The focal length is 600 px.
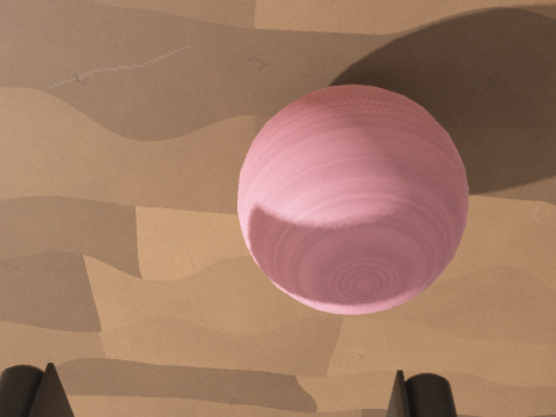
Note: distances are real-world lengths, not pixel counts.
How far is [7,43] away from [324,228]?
0.095 meters

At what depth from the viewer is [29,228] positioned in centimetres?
19.5

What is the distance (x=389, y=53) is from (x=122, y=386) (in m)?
0.180

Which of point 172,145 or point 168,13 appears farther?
point 172,145

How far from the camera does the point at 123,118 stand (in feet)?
0.549

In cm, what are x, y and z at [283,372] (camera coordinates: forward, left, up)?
(25.1, -0.2, -6.8)

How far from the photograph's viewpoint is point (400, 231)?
0.124m

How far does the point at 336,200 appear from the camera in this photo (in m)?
0.123

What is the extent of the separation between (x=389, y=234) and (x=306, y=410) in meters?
0.171

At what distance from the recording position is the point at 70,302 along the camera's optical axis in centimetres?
21.9

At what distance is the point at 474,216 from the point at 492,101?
0.141 ft

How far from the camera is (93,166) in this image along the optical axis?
17.8cm

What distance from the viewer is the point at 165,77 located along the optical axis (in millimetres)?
159

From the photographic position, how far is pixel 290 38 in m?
0.152

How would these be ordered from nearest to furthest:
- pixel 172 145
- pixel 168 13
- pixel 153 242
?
pixel 168 13 → pixel 172 145 → pixel 153 242

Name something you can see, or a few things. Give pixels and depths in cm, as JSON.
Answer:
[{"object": "ball", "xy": [352, 199], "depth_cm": 12.2}]

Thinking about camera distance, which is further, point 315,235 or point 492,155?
point 492,155

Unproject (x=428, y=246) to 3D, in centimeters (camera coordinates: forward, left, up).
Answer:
(12.8, -3.2, -0.8)
